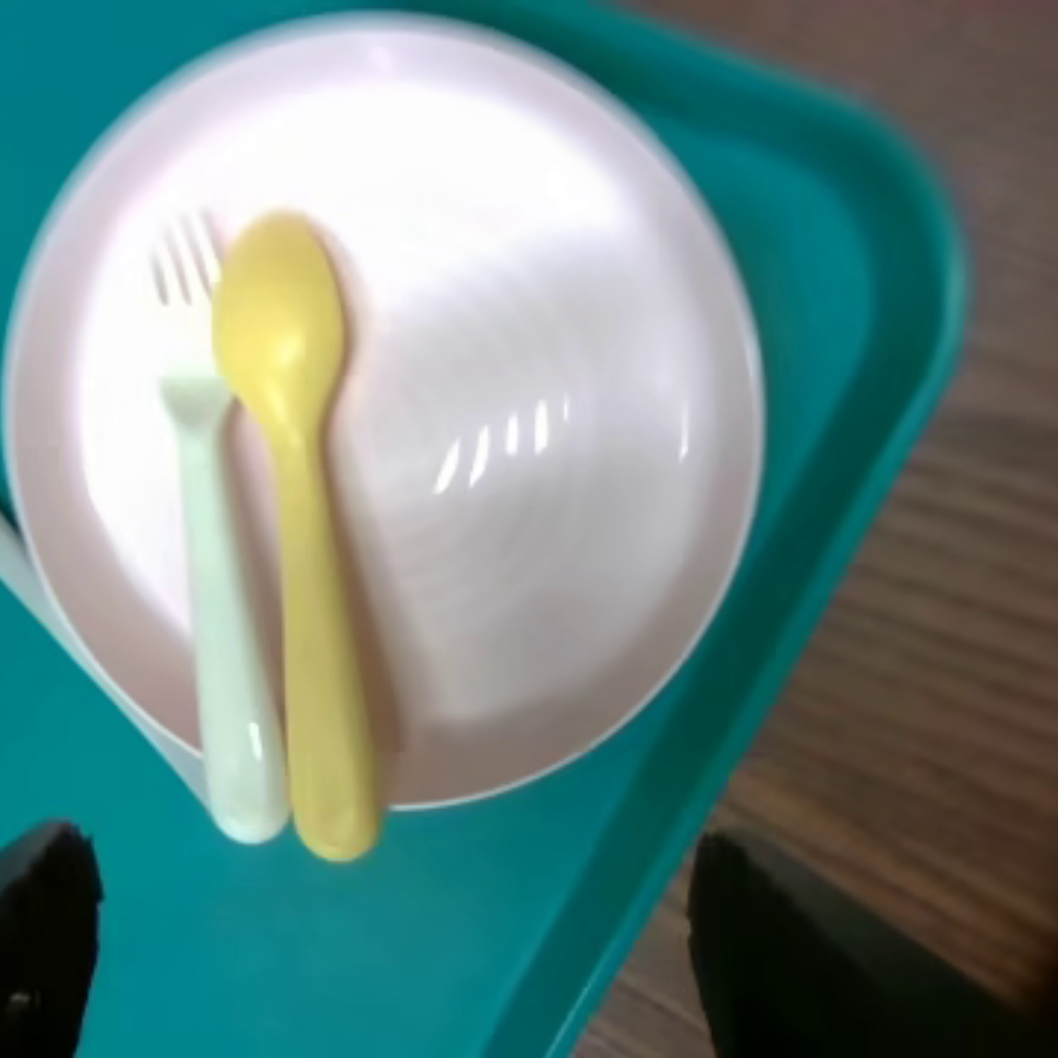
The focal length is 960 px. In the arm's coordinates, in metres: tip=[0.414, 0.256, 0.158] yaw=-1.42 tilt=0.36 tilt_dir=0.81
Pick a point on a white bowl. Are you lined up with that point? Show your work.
White bowl: pixel (548, 442)
Spot straight below the gripper: (529, 582)
Gap right in the picture: about 0.004 m
Gap up in the picture: about 0.035 m
Picture right, in the arm's axes = (cos(yaw), sin(yaw)) = (cos(-1.42), sin(-1.42)) = (0.150, -0.989)
Picture up, in the arm's axes = (-sin(yaw), cos(yaw)) = (0.989, 0.150)
Move = gap right * picture right + gap up * picture up = 0.004 * (0.150, -0.989) + 0.035 * (0.989, 0.150) = (0.035, 0.001) m
Target = tip + move = (0.414, 0.256) + (0.035, 0.001) = (0.449, 0.257) m
Distance to move = sqrt(0.035^2 + 0.001^2) = 0.035 m
Lined up (within 0.02 m)? 0.035 >= 0.02, so no
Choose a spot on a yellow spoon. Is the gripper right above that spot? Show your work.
Yellow spoon: pixel (277, 327)
Spot straight below the gripper: (529, 582)
Gap right in the picture: about -0.063 m
Gap up in the picture: about 0.062 m
Picture right, in the arm's axes = (cos(yaw), sin(yaw)) = (cos(-1.42), sin(-1.42)) = (0.150, -0.989)
Picture up, in the arm's axes = (-sin(yaw), cos(yaw)) = (0.989, 0.150)
Move = gap right * picture right + gap up * picture up = -0.063 * (0.150, -0.989) + 0.062 * (0.989, 0.150) = (0.052, 0.072) m
Target = tip + move = (0.414, 0.256) + (0.052, 0.072) = (0.466, 0.328) m
Distance to move = sqrt(0.052^2 + 0.072^2) = 0.089 m
Lined up (within 0.02 m)? 0.089 >= 0.02, so no
